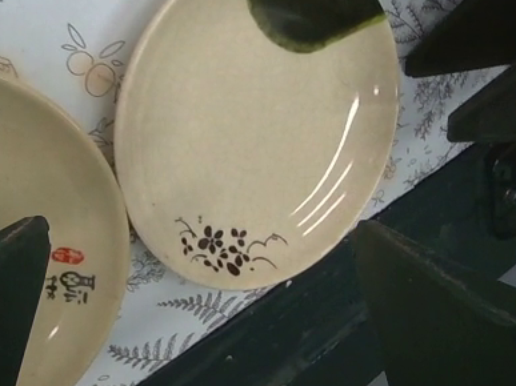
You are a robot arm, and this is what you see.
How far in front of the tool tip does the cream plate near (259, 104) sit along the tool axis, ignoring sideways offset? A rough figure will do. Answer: 9 centimetres
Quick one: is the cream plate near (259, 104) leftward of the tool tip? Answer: no
